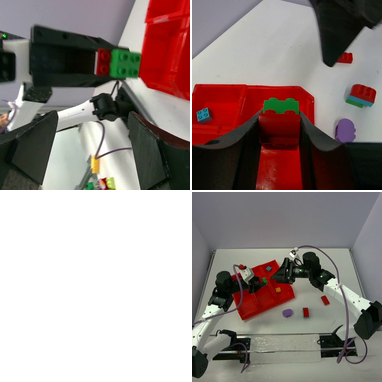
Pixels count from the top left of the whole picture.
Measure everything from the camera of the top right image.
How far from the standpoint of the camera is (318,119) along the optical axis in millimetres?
418

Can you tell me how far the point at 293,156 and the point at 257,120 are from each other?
0.910 ft

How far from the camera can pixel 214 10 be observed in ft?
1.878

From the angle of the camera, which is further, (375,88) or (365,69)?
(365,69)

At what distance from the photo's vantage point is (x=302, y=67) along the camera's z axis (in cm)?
52.2

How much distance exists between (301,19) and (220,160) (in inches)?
28.21

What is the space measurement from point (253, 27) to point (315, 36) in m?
0.261

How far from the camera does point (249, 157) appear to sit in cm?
9.0

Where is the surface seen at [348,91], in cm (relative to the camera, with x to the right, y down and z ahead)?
(18.3, -1.0, 46.2)

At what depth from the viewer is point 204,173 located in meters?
0.049

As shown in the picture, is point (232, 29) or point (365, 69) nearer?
point (365, 69)

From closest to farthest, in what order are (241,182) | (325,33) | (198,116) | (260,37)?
(241,182), (325,33), (198,116), (260,37)

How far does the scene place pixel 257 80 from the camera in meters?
0.499

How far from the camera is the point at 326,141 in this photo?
8.0cm

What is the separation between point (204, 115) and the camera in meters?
0.412

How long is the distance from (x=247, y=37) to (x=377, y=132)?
0.555 m

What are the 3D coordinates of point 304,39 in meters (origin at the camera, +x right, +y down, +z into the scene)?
(0.070, -0.217, 0.601)

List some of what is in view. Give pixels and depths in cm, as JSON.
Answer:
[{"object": "red brick", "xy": [279, 128], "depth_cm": 11.6}, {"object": "green brick", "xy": [280, 106], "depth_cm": 13.5}]
